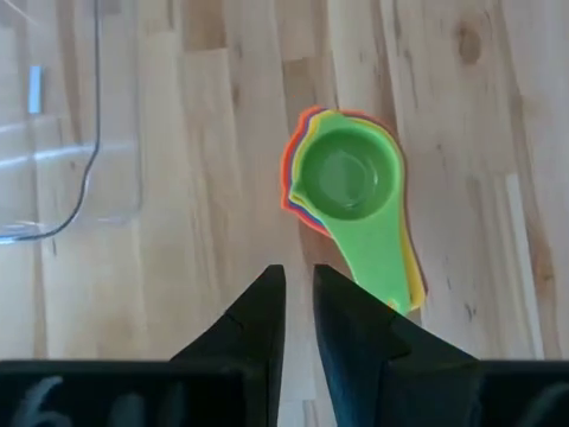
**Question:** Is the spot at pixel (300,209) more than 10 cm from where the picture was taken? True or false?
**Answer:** true

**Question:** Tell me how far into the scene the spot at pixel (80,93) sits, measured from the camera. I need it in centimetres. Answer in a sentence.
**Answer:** Its depth is about 32.9 cm.

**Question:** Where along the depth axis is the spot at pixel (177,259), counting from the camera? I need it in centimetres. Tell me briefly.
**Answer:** Roughly 31.6 cm from the viewpoint.

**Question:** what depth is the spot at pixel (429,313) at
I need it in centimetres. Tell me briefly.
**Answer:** 30.5 cm, roughly.

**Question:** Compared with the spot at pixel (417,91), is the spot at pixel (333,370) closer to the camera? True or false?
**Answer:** true

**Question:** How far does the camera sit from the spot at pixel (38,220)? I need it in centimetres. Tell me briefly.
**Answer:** 32.3 cm from the camera.

